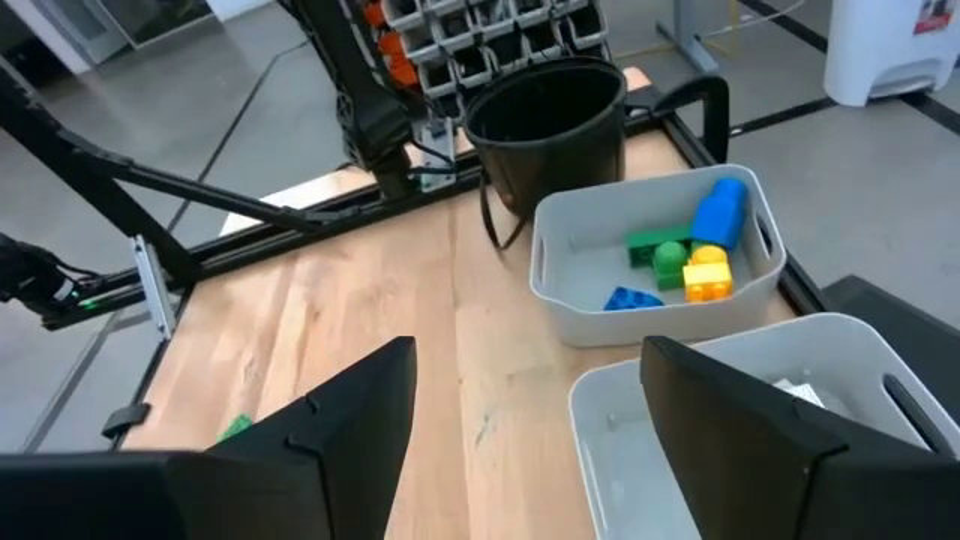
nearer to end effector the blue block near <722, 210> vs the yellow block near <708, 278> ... The yellow block
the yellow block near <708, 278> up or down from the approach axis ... Down
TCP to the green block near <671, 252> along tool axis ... 13 inches
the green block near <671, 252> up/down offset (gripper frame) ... 3 inches down
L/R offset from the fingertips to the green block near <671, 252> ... 6 inches right
